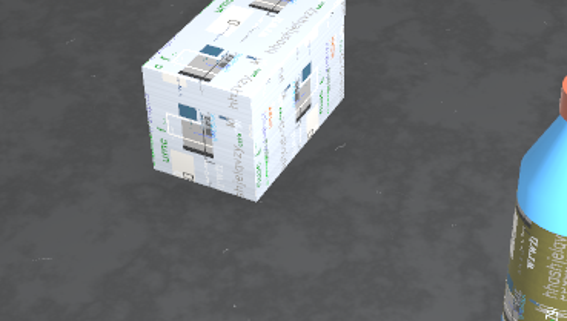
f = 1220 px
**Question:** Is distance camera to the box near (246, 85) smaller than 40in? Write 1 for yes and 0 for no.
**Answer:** 1

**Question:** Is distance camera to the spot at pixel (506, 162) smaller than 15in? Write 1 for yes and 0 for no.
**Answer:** 0

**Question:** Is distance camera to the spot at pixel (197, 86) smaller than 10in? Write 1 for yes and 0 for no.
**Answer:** 0

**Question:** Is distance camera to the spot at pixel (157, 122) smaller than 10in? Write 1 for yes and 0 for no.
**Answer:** 0

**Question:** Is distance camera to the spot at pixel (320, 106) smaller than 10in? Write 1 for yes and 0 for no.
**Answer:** 0

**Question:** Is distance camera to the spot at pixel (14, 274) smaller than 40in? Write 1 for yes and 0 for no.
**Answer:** 1

